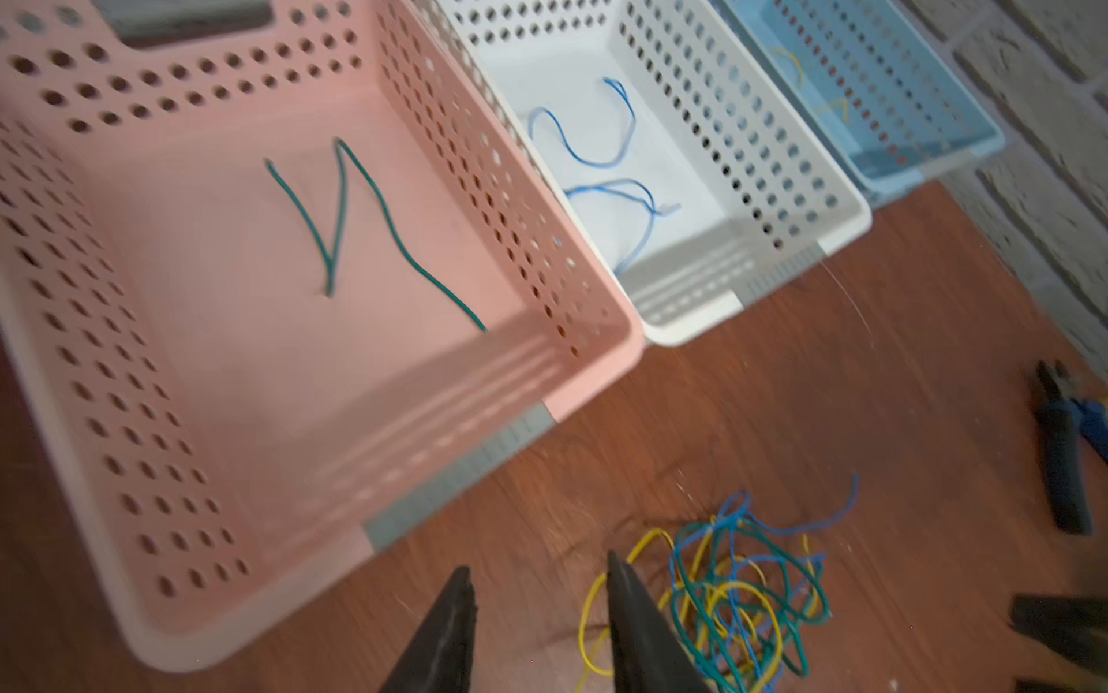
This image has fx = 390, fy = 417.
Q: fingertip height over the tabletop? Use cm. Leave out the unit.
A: 13.8
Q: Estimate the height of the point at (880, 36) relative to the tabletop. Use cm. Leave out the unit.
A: 6.3
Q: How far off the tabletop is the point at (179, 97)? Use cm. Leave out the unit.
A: 2.3
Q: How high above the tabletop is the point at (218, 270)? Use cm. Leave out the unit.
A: 0.0
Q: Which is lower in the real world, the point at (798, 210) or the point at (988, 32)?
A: point at (798, 210)
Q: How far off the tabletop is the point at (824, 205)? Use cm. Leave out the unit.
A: 6.5
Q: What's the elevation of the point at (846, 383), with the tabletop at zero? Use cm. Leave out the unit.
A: 0.0
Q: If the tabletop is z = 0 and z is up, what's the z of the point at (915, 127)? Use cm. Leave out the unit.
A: 4.4
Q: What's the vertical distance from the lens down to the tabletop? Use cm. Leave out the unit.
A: 24.1
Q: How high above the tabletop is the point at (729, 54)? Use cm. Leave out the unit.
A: 7.4
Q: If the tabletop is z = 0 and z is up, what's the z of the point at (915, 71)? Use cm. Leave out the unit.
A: 6.7
